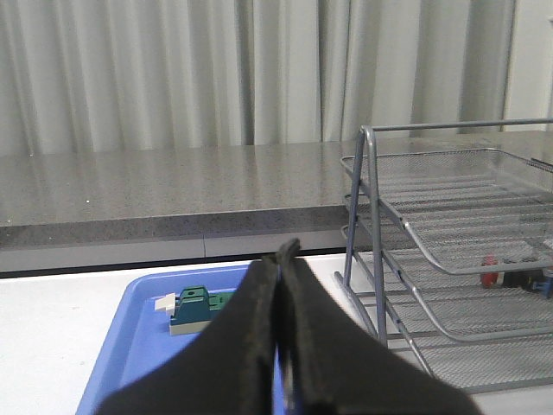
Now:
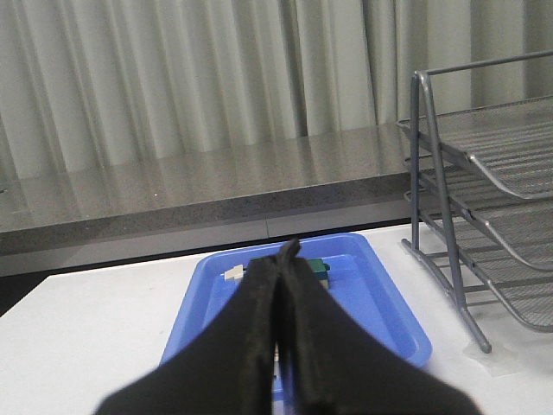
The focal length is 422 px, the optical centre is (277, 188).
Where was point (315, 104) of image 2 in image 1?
[264, 113]
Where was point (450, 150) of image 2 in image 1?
[387, 209]
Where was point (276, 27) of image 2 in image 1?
[231, 31]
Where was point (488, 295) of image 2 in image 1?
[404, 342]
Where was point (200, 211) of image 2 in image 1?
[136, 226]
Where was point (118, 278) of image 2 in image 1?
[39, 293]
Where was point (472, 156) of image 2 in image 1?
[406, 224]
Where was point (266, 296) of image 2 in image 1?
on the gripper
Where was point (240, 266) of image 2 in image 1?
[172, 295]
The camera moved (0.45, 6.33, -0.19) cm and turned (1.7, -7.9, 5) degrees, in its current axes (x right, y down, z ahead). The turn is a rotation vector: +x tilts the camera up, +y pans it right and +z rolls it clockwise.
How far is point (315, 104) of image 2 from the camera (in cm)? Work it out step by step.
In image 1: (264, 113)
Lens distortion: small
Without the rotation = (264, 113) rotated by (-1.7, 7.9, -5) degrees = (316, 124)
Shift in y = 124 - 104 = 20 px
Pixels from centre = 124 - 188 = -64 px
Depth = (focal length * move down - pixels from centre * move ahead) / shift = (422 * 6.33 - (-64) * (-0.19)) / 20 = (2671.26 - 12.16) / 20 = 2659.1 / 20 = 133.0 cm
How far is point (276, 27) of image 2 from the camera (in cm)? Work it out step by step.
In image 1: (231, 31)
Lens distortion: small
Without the rotation = (231, 31) rotated by (-1.7, 7.9, -5) degrees = (277, 48)
Shift in y = 48 - 27 = 21 px
Pixels from centre = 48 - 188 = -140 px
Depth = (focal length * move down - pixels from centre * move ahead) / shift = (422 * 6.33 - (-140) * (-0.19)) / 21 = (2671.26 - 26.6) / 21 = 2644.66 / 21 = 125.9 cm
